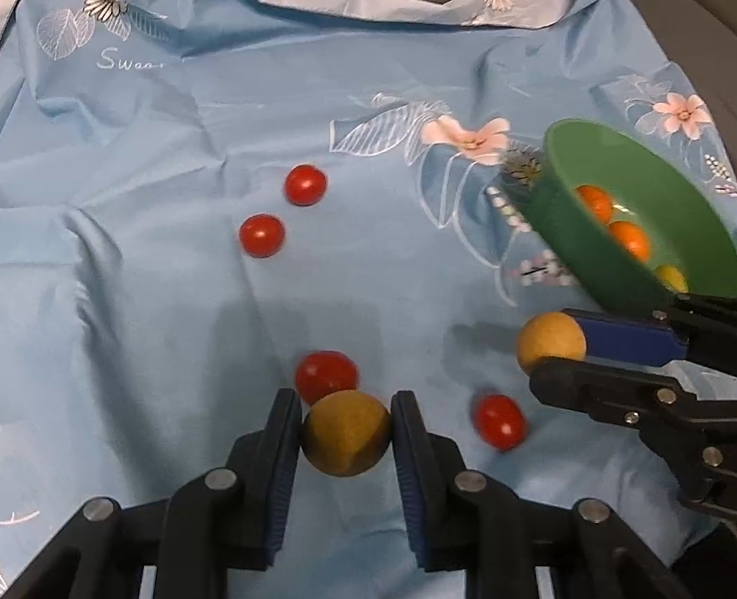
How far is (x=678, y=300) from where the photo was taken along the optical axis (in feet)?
0.481

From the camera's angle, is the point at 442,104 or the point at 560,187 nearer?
the point at 560,187

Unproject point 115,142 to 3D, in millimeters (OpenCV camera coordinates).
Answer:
(-194, -122, 257)

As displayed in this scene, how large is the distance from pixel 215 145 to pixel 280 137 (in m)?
0.049

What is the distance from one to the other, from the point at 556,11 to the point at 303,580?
79.3cm

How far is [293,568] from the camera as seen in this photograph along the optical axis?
0.156 metres

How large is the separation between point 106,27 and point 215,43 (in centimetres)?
14.4

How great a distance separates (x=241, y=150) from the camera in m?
0.264

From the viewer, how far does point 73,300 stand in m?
0.177

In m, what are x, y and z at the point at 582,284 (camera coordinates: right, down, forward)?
(0.140, -0.010, 0.243)

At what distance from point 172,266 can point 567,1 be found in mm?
733

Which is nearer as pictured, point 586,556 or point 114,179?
point 586,556

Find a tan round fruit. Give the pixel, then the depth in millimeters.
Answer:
(346, 433), 104 millimeters

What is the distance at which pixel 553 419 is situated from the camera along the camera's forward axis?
199 mm

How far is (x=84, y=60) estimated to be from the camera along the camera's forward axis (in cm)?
32.4

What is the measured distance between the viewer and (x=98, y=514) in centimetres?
5.8

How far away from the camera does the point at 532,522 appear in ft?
0.224

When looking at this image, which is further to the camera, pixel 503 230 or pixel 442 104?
pixel 442 104
